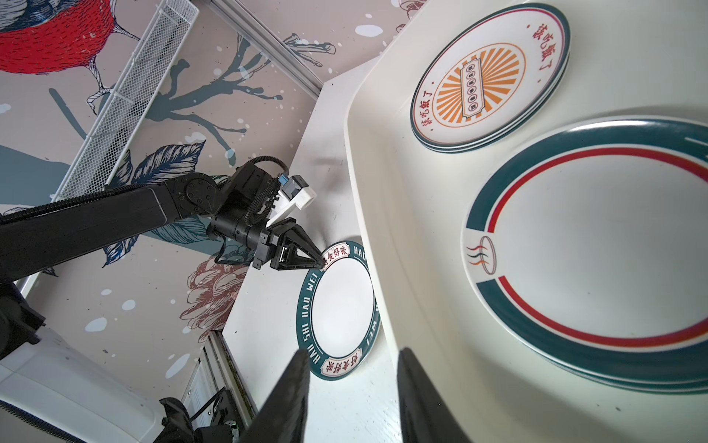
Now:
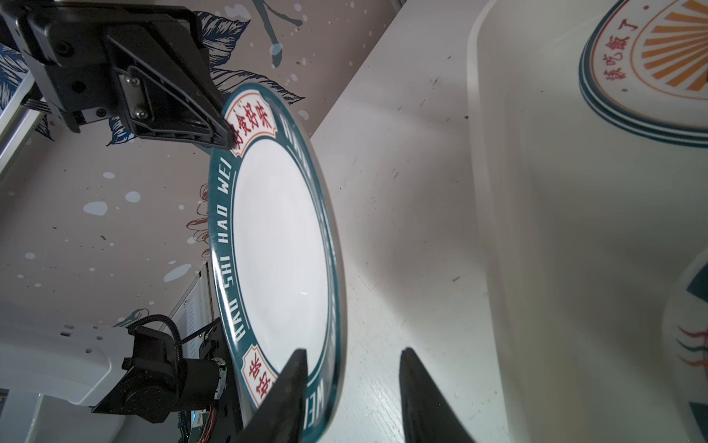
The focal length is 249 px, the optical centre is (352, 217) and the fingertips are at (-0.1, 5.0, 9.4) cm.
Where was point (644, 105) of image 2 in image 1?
[440, 136]
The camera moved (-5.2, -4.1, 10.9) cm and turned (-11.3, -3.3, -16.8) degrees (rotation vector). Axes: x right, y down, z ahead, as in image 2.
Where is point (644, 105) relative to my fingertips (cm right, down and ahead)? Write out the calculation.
Match in image 1: (440, 136)
Lens distortion: small
Without the rotation = (440, 136) rotated by (11.3, 3.3, 16.8) degrees = (494, 111)
Disparity in x = 494 - 644 = -150 px
Pixels from centre = 494 - 352 = 142 px
Depth = (focal length * move right - pixels from centre * move ahead) / disparity = (249 * (-5.2) - 142 * 10.9) / (-150) = (-1294.8 - 1547.8) / (-150) = -2842.6 / (-150) = 19.0 cm
Right of the camera: about 22.3 cm
Down from the camera: about -8.0 cm
From the fingertips = (right, down, depth) - fingertips = (22.3, -8.0, 19.0) - (-0.1, 5.0, 9.4) = (22.4, -13.0, 9.6) cm
Between the fingers? no
